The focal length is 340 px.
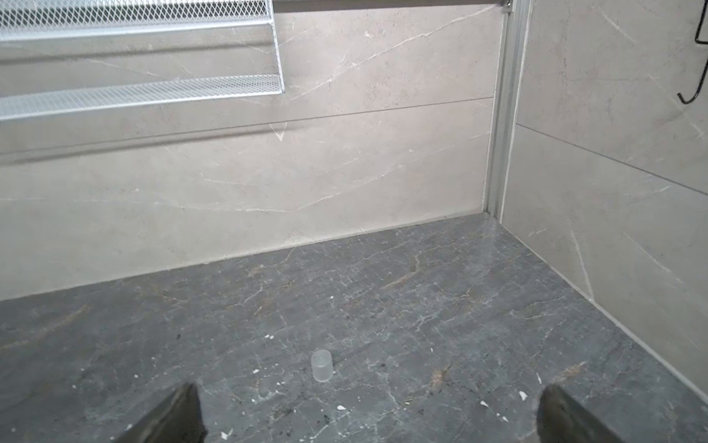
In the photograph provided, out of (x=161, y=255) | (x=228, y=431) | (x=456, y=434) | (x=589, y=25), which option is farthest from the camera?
(x=161, y=255)

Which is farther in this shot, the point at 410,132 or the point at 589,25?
the point at 410,132

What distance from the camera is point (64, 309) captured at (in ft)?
1.919

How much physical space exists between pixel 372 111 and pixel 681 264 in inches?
19.91

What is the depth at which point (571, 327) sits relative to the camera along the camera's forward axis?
18.22 inches

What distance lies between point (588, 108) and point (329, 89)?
0.427 metres

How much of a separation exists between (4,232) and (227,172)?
363mm

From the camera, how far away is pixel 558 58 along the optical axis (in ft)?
1.795

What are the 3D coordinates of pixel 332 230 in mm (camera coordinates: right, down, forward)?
(-44, 17, 726)

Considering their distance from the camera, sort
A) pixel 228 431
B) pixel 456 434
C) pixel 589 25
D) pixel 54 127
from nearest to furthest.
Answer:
pixel 456 434 < pixel 228 431 < pixel 589 25 < pixel 54 127

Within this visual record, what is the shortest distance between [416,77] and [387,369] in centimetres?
47.4

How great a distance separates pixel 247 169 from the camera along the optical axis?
63.7 centimetres

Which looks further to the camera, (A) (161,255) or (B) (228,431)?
(A) (161,255)

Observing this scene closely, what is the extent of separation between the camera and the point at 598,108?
0.495 meters

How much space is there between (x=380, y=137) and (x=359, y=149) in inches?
1.82

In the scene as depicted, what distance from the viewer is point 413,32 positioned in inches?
23.33

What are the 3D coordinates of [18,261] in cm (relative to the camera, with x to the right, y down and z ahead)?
(-57.2, 6.2, 62.2)

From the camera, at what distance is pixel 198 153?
60.8 cm

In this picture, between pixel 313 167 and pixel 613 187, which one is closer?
pixel 613 187

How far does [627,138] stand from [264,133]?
568 mm

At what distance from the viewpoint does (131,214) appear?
0.628 metres

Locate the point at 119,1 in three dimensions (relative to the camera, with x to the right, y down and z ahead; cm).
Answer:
(-31.6, -28.1, 46.8)

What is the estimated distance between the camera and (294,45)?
0.564 metres
